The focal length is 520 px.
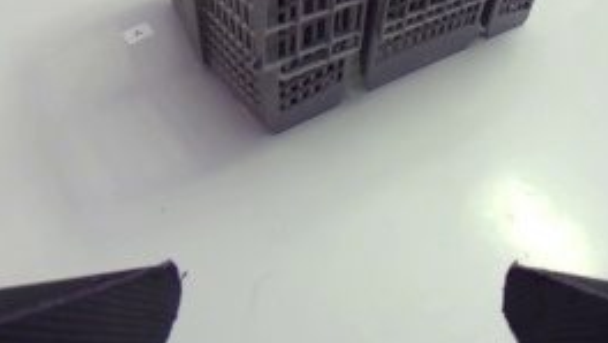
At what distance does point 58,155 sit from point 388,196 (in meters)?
0.17

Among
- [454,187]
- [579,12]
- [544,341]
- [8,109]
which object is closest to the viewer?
[544,341]

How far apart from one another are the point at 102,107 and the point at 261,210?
0.374 feet

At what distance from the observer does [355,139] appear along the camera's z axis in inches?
10.56

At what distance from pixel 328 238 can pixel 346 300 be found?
0.03 meters

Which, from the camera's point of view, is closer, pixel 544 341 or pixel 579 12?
pixel 544 341

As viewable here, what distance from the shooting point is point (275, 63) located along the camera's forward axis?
8.49 inches

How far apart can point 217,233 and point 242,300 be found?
0.114 feet

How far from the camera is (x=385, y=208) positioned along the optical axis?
0.24 m

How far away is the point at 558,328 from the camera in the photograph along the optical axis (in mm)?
81

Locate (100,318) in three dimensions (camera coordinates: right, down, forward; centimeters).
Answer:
(-3.2, 2.3, 7.6)

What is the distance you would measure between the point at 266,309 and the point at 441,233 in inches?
3.46

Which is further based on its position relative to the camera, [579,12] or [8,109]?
[579,12]

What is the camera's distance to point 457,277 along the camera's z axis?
22.4cm

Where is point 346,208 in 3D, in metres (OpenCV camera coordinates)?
(0.020, 0.017, 0.244)

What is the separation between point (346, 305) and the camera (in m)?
0.22

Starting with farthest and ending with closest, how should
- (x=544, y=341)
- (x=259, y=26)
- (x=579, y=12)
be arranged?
(x=579, y=12) > (x=259, y=26) > (x=544, y=341)

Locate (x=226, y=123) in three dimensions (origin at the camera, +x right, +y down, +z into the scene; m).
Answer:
(-0.041, -0.025, 0.273)

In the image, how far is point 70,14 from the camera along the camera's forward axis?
328 millimetres

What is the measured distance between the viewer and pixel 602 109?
28.8 centimetres

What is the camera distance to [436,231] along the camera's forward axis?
9.34 inches

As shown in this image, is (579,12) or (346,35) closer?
(346,35)

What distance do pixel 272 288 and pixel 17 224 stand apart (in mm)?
133
